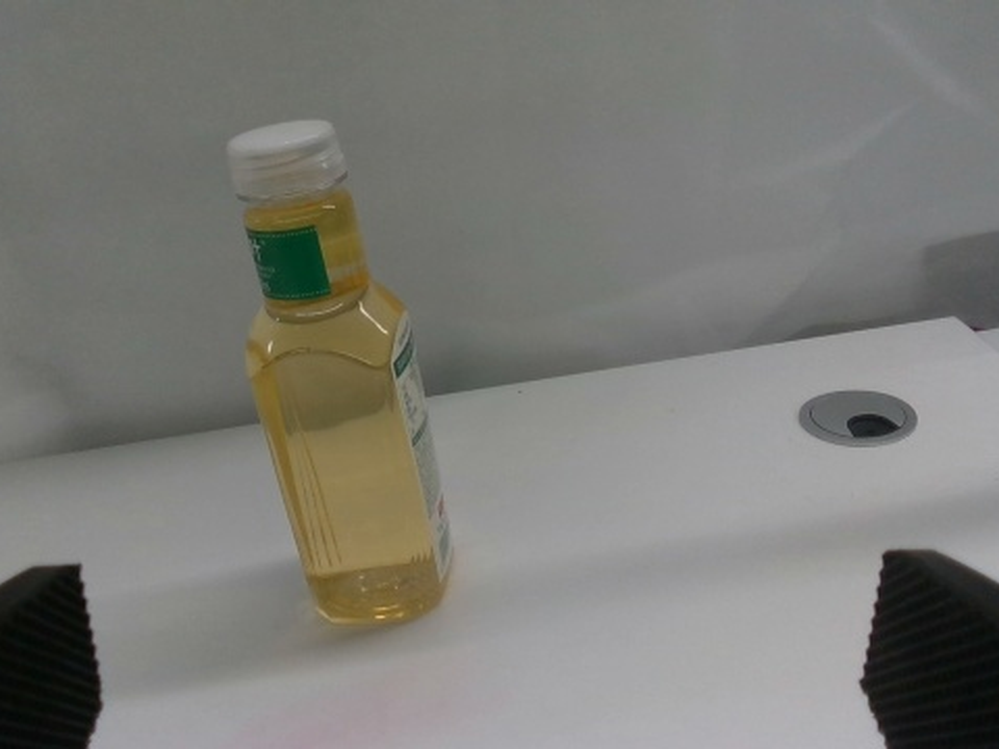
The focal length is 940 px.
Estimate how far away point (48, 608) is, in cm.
10.8
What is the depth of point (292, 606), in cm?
41.9
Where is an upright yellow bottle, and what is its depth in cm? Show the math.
Position in the image: (342, 396)
Opposite edges: (251, 388), (417, 358)
Size in the image = √((417 - 251)² + (388 - 358)²) = 169 px
Actual size ≈ 6.4 cm
Distance = focal length · actual size / size in the image = 940 · 6.4 / 169 = 35.6 cm
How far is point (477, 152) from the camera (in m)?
0.541
